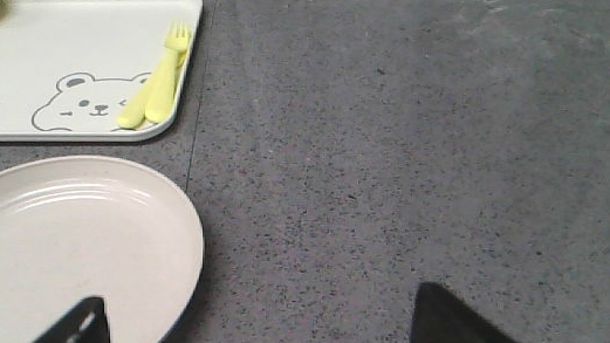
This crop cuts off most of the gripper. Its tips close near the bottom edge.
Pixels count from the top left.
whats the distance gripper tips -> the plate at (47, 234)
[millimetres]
320
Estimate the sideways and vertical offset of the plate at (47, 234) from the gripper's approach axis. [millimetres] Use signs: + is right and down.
[-149, 108]
